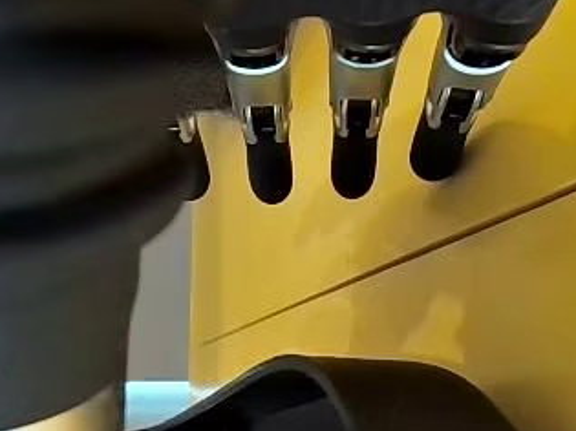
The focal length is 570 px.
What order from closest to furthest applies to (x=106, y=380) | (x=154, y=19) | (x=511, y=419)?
(x=154, y=19), (x=106, y=380), (x=511, y=419)

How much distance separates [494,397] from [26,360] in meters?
0.17

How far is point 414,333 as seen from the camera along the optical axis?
0.821 feet

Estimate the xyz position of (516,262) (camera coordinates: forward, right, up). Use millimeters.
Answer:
(203, 82, -17)

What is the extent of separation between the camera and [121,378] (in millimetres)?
103

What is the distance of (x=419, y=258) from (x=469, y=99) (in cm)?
10.9

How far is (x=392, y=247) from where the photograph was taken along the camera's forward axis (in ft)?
0.90

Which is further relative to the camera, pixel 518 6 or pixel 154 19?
pixel 518 6

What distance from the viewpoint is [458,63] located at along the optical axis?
0.14m

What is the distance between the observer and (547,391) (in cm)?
18.1

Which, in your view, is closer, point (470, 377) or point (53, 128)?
point (53, 128)

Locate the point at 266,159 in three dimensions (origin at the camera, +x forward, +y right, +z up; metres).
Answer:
(0.185, -0.007, 0.017)

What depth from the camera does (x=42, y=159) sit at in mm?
63

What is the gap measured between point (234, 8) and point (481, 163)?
17.3cm

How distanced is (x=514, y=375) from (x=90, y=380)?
15.4 centimetres

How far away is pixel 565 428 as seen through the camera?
17.2cm

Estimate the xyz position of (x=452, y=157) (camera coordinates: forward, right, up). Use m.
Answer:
(0.217, 0.062, 0.021)

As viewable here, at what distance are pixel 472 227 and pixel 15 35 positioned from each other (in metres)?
0.20

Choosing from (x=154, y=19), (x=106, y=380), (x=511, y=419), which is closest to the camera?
(x=154, y=19)

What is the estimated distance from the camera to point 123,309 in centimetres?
9.0

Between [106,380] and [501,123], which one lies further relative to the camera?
[501,123]

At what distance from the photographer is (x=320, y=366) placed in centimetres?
15.8
